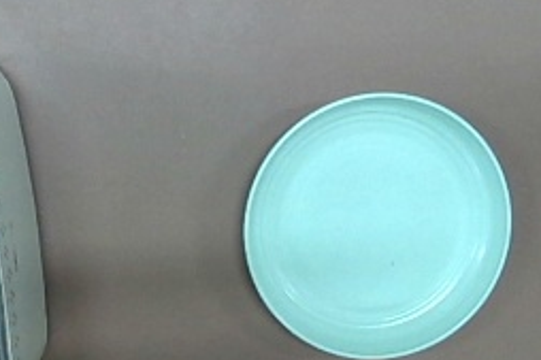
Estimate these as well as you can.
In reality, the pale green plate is twenty centimetres wide.
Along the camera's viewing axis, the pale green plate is sixty-two centimetres out.
